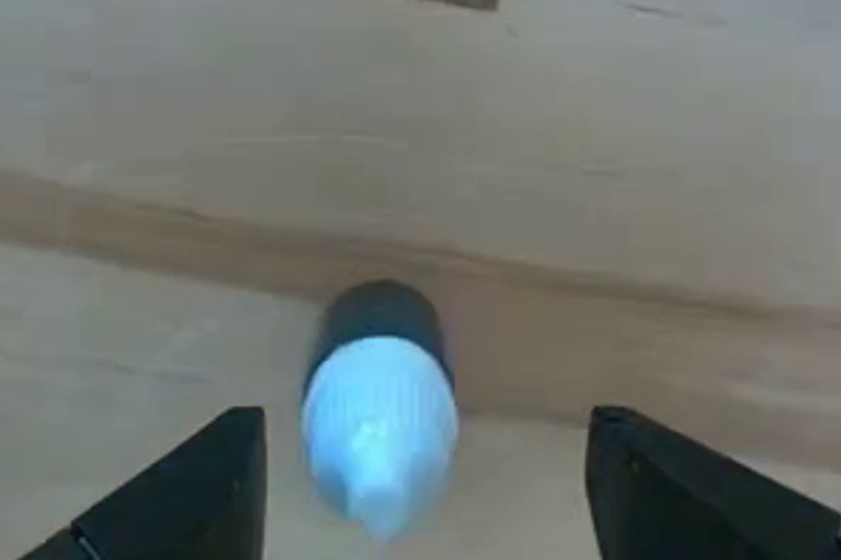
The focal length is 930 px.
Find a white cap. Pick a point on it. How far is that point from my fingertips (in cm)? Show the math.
Where the fingertips would meet: pixel (449, 456), depth ~ 10.9 cm
White cap: pixel (379, 413), depth ~ 10.1 cm
Ahead = object depth - fingertip depth = 10.1 - 10.9 = -0.8 cm
Right of the fingertips ~ -0.8 cm
Down from the fingertips ~ -0.6 cm
Distance = sqrt(ahead**2 + right**2 + down**2) = sqrt((-0.8)**2 + (-0.8)**2 + (-0.6)**2) = 1.3 cm
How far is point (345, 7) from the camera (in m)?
0.123
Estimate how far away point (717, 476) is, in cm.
8.7
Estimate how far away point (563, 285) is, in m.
0.133
